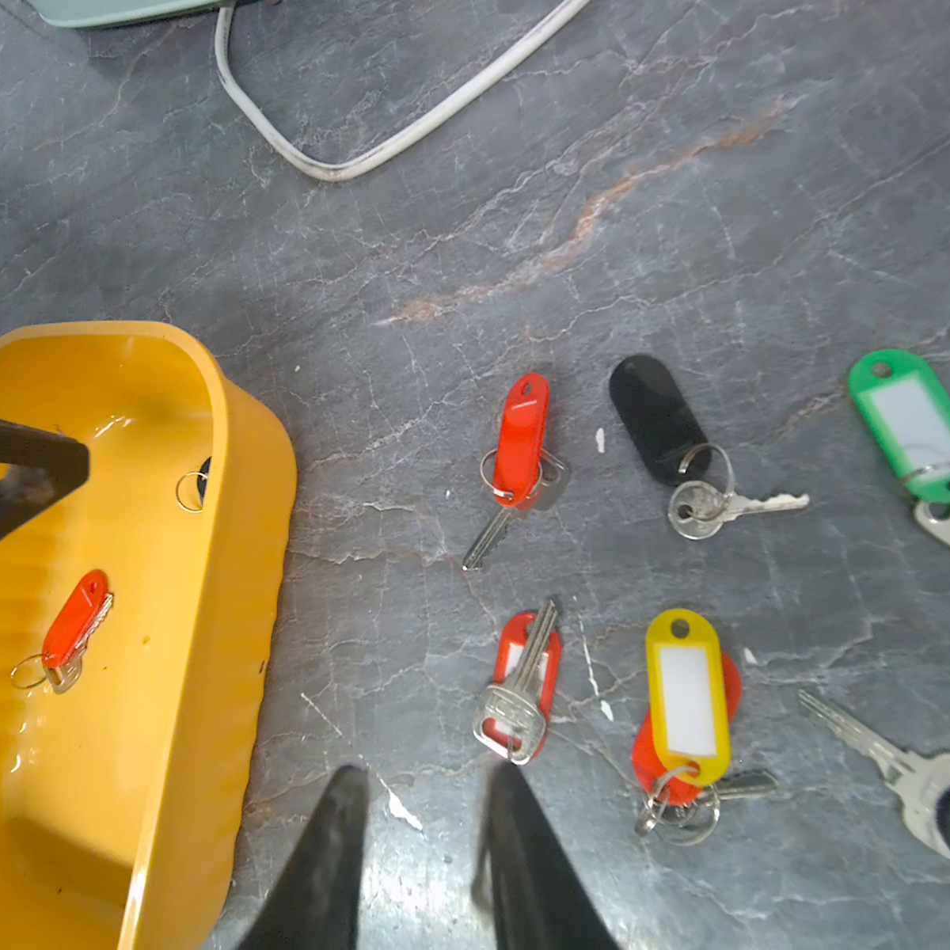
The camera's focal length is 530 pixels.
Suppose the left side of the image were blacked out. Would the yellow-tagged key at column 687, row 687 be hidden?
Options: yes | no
no
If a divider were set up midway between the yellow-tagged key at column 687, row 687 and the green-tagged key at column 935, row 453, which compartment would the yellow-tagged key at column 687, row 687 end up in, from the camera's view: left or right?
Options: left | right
left
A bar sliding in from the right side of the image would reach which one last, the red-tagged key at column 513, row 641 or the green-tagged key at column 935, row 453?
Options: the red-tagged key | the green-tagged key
the red-tagged key
